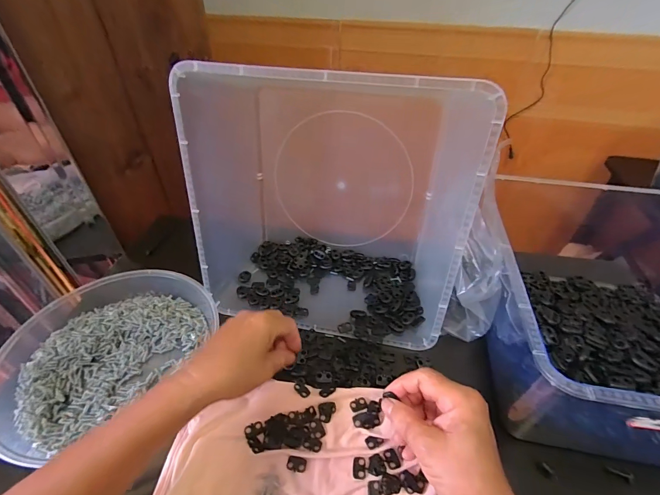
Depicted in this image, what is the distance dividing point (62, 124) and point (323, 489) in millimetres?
598

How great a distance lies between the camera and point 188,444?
31.6cm

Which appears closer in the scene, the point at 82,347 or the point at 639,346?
the point at 639,346

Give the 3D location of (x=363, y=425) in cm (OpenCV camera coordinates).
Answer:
(3.4, 18.3, 33.7)

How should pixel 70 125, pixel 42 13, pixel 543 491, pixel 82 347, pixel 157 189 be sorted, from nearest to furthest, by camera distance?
pixel 543 491 < pixel 82 347 < pixel 42 13 < pixel 70 125 < pixel 157 189

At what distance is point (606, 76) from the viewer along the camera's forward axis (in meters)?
0.752

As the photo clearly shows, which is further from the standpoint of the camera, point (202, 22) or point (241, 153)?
point (202, 22)

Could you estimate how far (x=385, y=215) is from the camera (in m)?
0.479

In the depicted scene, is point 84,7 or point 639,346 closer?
point 639,346

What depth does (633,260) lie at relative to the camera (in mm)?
748

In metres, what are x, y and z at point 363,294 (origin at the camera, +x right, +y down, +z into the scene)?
(0.048, 0.067, 0.465)

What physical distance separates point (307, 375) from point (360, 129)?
1.024 feet

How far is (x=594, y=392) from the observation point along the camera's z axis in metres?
0.222

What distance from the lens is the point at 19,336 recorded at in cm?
37.6

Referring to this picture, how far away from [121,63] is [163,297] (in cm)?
39.4

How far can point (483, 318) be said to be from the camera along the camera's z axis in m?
0.381

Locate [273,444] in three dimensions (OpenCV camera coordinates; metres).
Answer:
(-0.055, 0.193, 0.322)

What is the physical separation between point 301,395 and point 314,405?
17mm

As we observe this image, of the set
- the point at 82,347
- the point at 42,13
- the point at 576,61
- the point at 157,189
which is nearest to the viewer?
the point at 82,347

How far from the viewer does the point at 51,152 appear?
42.6 centimetres

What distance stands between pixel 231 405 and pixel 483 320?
0.294 meters

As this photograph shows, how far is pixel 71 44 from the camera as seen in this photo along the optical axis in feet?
1.537

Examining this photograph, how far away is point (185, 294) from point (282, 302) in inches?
5.40
